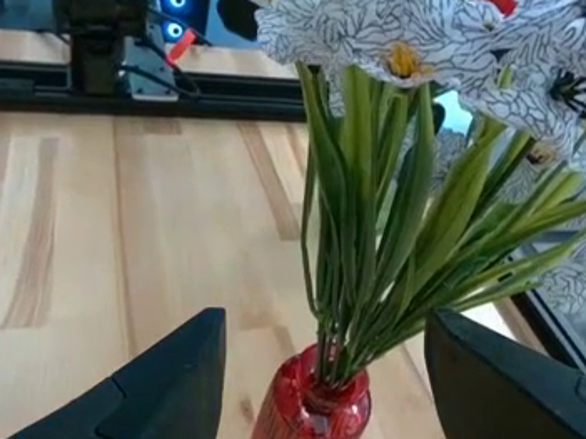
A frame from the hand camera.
Need depth of the surface at (27, 329) from the camera. approx. 14.8 inches
Quick one: depth of the surface at (441, 201)? approx. 6.7 inches
Estimate how far from the lens the surface at (520, 358) is. approx. 3.2 inches
